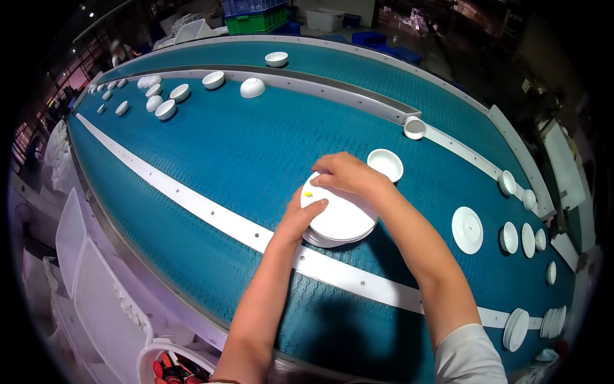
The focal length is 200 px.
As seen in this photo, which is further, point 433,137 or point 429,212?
point 433,137

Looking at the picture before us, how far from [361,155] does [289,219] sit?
329 millimetres

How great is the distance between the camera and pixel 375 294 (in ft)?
1.298

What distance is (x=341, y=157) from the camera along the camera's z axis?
335 mm

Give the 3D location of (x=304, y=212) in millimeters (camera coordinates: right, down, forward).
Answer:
(-6, 20, 340)

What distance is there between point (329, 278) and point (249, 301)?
0.194 metres

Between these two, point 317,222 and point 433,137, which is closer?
point 317,222

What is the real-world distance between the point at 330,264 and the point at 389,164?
28.8cm

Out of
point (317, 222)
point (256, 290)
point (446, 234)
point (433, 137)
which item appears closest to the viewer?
point (256, 290)

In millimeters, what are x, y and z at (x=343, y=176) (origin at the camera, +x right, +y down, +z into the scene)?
(60, -40, 326)

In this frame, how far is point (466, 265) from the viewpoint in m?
0.409

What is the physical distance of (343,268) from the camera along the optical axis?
1.391 feet

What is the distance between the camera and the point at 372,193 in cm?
30.0

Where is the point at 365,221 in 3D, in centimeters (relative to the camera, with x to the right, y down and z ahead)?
(10.5, 3.9, 34.5)

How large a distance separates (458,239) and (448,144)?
355 millimetres

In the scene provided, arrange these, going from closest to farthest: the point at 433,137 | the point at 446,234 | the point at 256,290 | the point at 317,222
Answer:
the point at 256,290 < the point at 317,222 < the point at 446,234 < the point at 433,137

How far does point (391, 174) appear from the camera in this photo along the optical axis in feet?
1.522

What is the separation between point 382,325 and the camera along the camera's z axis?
362 mm

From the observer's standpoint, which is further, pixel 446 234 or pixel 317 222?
pixel 446 234

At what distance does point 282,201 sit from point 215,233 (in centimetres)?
18.8

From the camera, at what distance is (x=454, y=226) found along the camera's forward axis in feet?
1.494

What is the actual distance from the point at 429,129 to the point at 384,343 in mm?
698

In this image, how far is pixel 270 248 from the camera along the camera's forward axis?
32.2 centimetres
